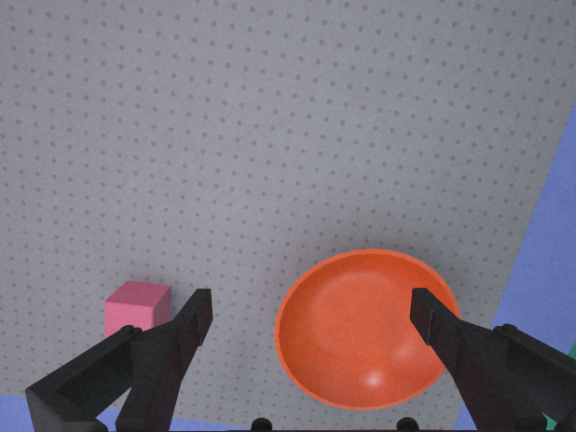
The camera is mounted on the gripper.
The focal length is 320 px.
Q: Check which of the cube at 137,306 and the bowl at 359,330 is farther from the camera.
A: bowl
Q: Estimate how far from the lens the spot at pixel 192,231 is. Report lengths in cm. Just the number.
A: 22.4
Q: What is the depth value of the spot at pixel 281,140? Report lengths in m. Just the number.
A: 0.207
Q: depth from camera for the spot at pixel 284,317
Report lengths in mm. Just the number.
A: 215
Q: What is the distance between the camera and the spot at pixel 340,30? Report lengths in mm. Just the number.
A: 190
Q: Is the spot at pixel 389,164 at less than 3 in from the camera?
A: no
